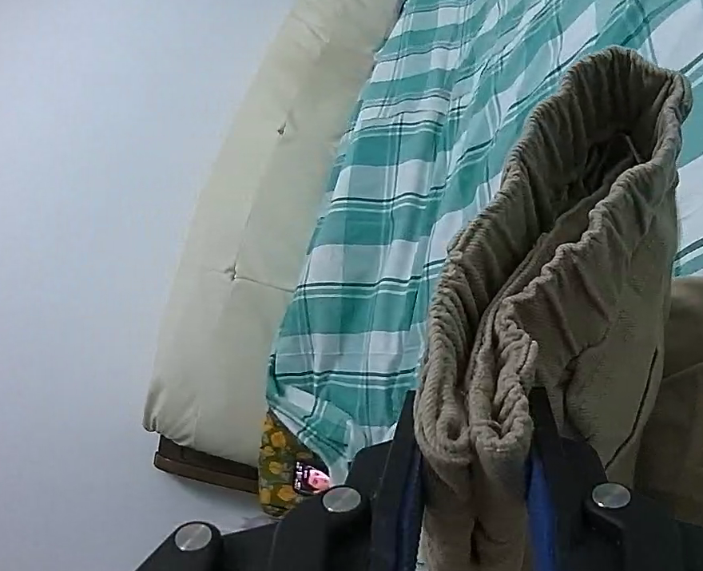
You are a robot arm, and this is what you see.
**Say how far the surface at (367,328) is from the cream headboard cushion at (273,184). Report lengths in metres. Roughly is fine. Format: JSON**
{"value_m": 0.6}

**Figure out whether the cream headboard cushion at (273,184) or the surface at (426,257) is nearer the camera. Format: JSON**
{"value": "surface at (426,257)"}

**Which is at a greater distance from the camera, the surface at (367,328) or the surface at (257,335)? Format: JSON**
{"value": "surface at (257,335)"}

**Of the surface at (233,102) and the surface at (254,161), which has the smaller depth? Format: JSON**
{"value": "surface at (254,161)"}

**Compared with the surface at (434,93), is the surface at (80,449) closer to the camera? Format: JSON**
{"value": false}

